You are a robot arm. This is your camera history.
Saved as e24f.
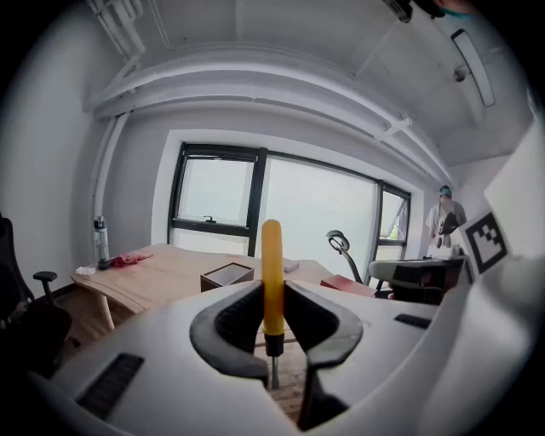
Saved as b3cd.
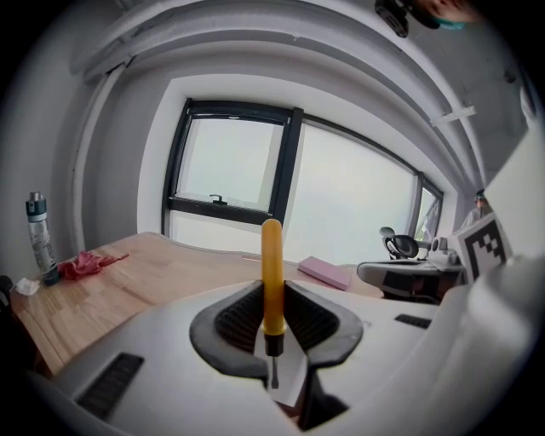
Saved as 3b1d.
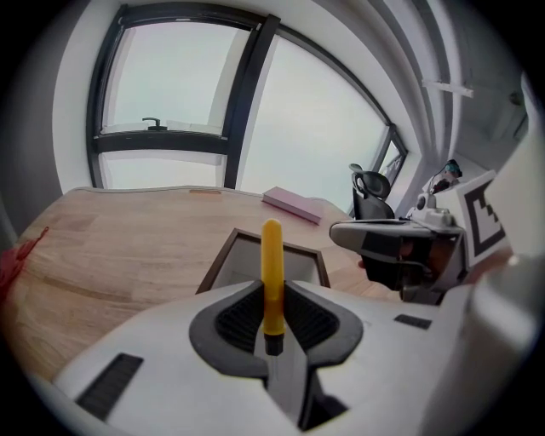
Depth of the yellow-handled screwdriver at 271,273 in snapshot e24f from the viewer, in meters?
0.1 m

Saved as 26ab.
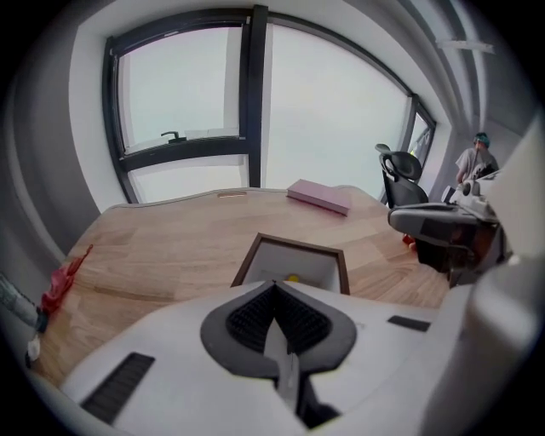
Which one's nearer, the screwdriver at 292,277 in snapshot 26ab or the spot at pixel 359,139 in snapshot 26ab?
the screwdriver at 292,277 in snapshot 26ab

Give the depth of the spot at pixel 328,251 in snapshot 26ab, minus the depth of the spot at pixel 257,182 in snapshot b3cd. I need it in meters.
-0.8 m

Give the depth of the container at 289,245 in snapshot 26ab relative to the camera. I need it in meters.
0.2 m

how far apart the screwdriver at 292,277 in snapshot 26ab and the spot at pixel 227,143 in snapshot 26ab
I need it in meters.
0.8 m

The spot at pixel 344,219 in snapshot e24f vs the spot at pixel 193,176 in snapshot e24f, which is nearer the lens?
the spot at pixel 193,176 in snapshot e24f

